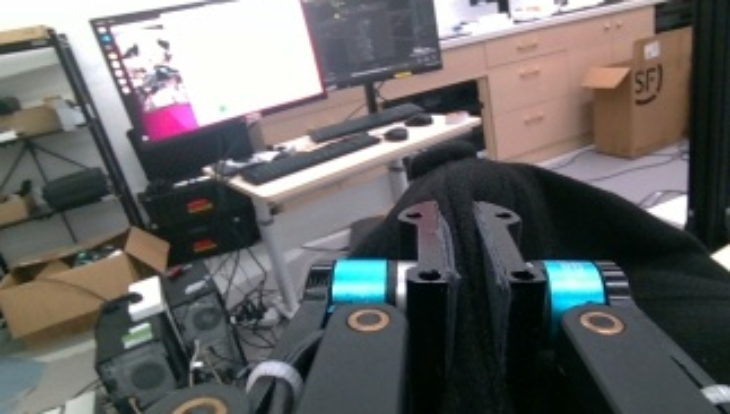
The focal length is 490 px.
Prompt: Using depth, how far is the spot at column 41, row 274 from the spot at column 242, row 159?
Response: 1.29 m.

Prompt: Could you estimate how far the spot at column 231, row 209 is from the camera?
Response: 2.66 m.

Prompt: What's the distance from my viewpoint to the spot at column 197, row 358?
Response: 1.46 m.

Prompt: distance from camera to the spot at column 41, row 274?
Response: 2.30 m.

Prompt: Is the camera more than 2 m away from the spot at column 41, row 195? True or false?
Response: True.

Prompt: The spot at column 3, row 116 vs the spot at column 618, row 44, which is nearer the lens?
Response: The spot at column 3, row 116.

